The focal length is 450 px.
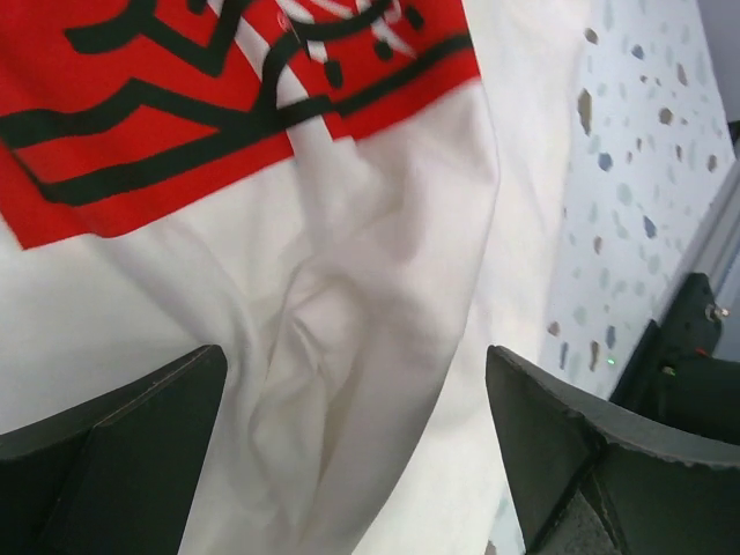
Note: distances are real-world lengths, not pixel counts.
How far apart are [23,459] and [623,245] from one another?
327 mm

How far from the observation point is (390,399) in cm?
16.5

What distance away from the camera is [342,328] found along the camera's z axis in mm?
166

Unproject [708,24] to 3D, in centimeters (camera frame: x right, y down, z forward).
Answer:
(29.4, -22.8, 39.7)

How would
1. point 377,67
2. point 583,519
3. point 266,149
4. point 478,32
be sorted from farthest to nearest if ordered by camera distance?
point 478,32 > point 377,67 > point 266,149 > point 583,519

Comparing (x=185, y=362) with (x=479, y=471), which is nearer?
(x=185, y=362)

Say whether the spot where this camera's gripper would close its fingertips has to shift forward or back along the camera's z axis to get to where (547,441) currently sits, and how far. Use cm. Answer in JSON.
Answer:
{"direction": "back", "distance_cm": 5.2}

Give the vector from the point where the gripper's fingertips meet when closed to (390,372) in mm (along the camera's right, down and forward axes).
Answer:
(13, 9, 17)

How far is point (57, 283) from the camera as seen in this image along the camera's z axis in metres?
0.125

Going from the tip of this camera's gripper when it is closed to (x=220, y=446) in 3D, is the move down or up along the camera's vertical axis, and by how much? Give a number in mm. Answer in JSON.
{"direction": "down", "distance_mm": 31}

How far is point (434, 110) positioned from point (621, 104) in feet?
0.608

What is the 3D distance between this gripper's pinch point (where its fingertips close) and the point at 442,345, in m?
0.036

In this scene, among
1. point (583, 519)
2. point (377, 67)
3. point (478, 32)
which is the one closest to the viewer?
point (583, 519)

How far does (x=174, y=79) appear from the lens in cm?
13.7

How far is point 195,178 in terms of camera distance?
5.61 inches

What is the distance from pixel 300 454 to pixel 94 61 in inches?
5.48

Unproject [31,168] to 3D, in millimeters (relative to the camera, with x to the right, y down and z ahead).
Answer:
(-92, -30, 119)

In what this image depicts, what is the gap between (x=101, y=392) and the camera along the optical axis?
0.133 m

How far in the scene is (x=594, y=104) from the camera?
0.275m

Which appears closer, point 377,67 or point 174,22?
point 174,22

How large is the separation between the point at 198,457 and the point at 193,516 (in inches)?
1.41

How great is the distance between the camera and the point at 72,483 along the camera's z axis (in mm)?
74

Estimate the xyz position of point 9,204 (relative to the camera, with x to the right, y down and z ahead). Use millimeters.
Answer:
(-97, -20, 117)

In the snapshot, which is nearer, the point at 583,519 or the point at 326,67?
the point at 583,519

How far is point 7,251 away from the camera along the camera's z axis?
118mm

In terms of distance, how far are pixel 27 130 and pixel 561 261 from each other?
0.248 metres

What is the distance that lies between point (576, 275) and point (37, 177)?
0.262 metres
